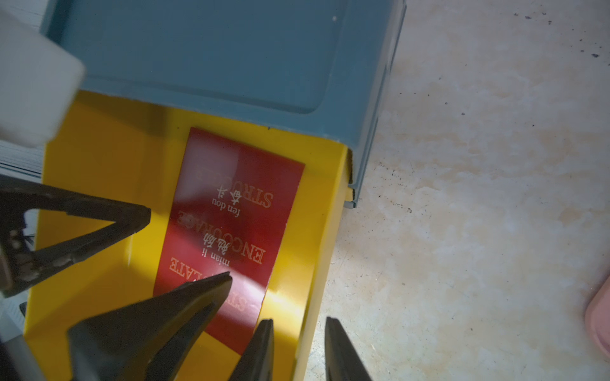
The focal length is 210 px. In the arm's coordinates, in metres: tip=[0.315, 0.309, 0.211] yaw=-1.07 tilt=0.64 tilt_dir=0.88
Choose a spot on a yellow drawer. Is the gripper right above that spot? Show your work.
Yellow drawer: at (115, 152)
Where the gripper would land: (310, 310)
Error right in the picture ≈ -0.153 m
Error up in the picture ≈ 0.091 m
Picture right, in the arm's axes = (cos(yaw), sin(yaw)) = (cos(-1.07), sin(-1.07)) = (0.480, -0.877)
Picture up, in the arm's axes = (-sin(yaw), cos(yaw)) = (0.877, 0.480)
Move = error right × picture right + error up × picture up = -0.153 × (0.480, -0.877) + 0.091 × (0.877, 0.480) = (0.006, 0.178) m
Target = tip + move = (0.315, 0.309) + (0.006, 0.178) = (0.321, 0.487) m
Distance to move = √(0.006² + 0.178²) = 0.178 m
Lined up (within 0.02 m)? 0.178 ≥ 0.02, so no
